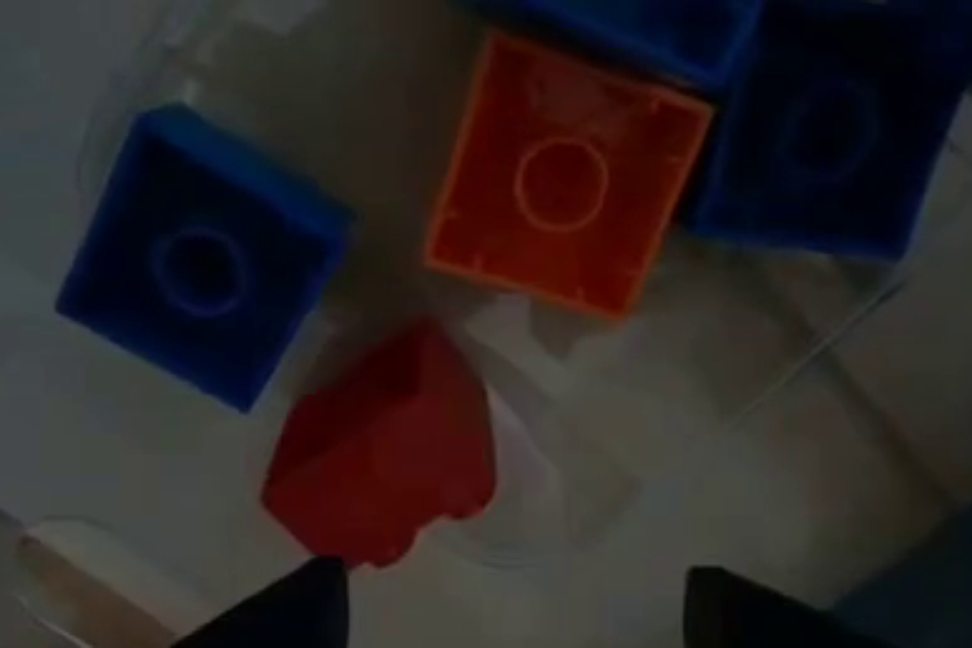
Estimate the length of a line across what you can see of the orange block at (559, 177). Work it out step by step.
Real span ≈ 3.1 cm
Opposite edges: (456, 145), (672, 212)
Span in pixels = √((672 - 456)² + (212 - 145)²) = 226 px
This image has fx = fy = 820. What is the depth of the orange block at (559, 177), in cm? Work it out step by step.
Distance = focal length · real span / span in pixels = 820 · 3.1 / 226 = 11.2 cm
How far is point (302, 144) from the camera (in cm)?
13.4
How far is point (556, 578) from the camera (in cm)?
17.5
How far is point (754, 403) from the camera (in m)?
0.16
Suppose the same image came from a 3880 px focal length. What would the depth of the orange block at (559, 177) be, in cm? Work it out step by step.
Distance = focal length · real span / span in pixels = 3880 · 3.1 / 226 = 53.2 cm
